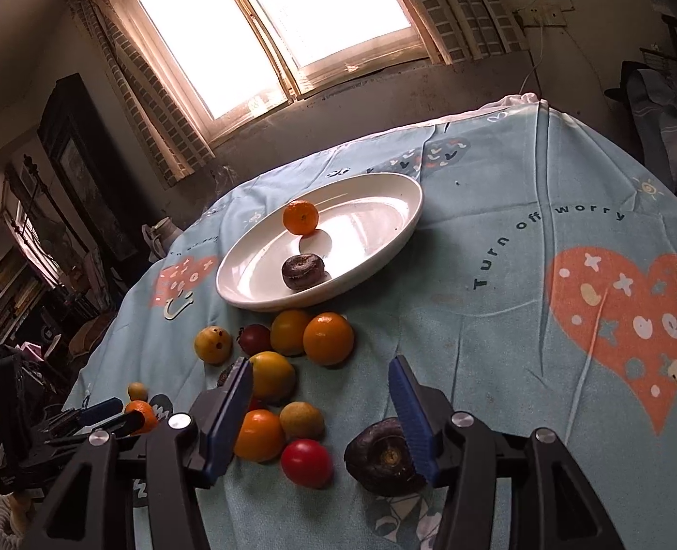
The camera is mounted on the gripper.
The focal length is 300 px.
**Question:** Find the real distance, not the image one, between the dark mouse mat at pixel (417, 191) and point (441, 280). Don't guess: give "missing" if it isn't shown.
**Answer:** missing

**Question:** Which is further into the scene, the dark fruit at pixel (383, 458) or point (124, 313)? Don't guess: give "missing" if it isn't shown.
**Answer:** point (124, 313)

